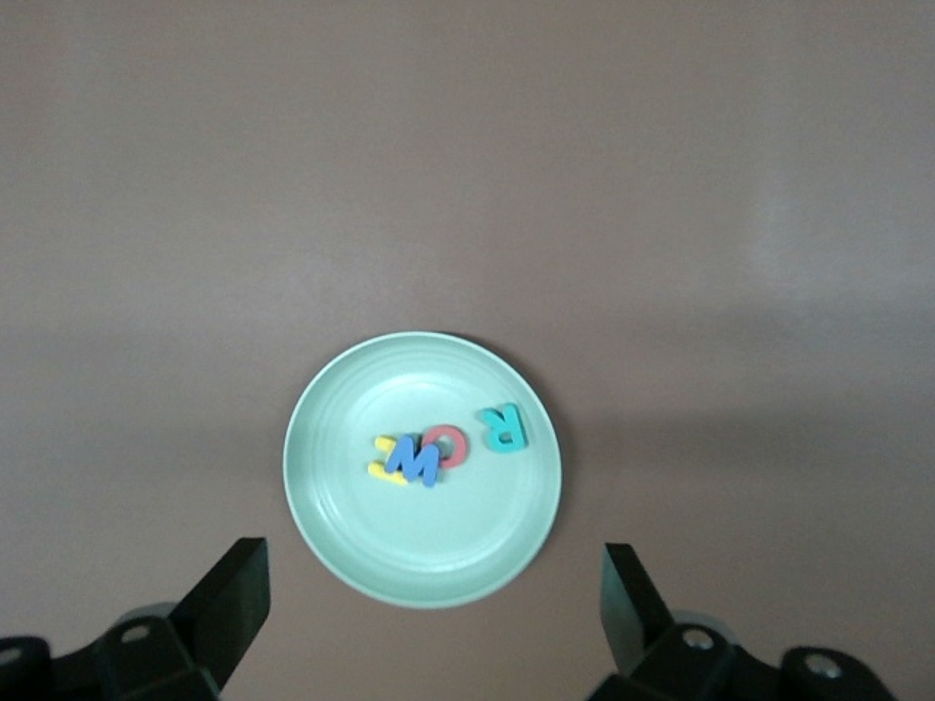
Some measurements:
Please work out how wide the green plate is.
Around 0.199 m across.

